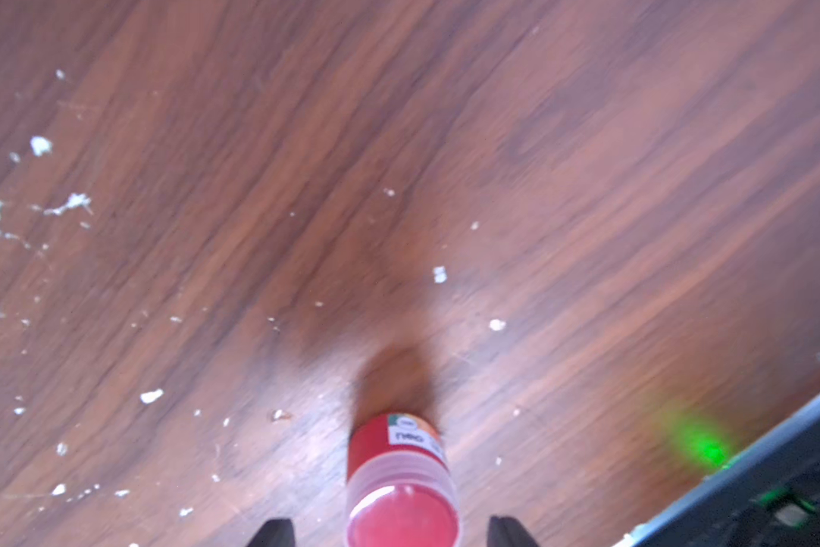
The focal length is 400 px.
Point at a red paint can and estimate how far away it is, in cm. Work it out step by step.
Location: (401, 530)
Opposite edges: (346, 495), (456, 499)
Span in the image = √((456 - 346)² + (499 - 495)²) = 110 px
Physical span ≈ 3.1 cm
Distance = focal length × physical span / span in the image = 400 × 3.1 / 110 = 11.3 cm
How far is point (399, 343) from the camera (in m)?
0.133
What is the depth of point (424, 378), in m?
0.137
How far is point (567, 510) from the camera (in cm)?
15.2
